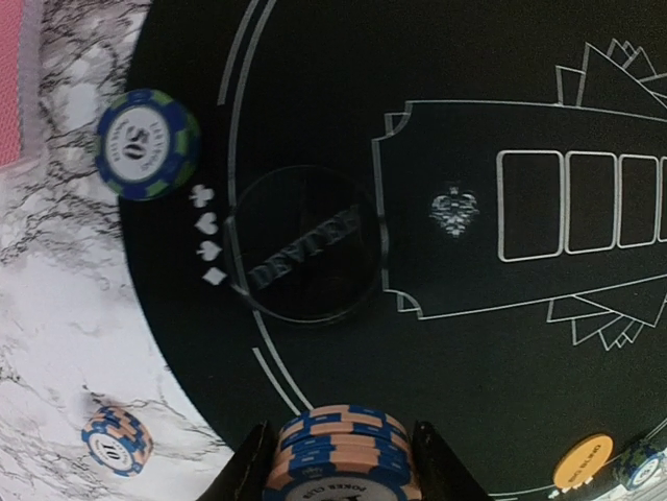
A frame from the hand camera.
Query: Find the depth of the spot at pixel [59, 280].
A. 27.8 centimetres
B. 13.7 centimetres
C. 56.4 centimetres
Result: B
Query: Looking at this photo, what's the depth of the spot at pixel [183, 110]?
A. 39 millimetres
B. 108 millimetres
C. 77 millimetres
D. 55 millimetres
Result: B
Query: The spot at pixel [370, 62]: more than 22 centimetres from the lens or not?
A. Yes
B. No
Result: B
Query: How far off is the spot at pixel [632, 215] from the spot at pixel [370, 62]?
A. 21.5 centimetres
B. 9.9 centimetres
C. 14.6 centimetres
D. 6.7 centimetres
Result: C
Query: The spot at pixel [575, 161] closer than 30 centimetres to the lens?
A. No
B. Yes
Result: B
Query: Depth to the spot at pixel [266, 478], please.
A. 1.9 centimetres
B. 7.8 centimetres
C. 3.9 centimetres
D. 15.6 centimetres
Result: B
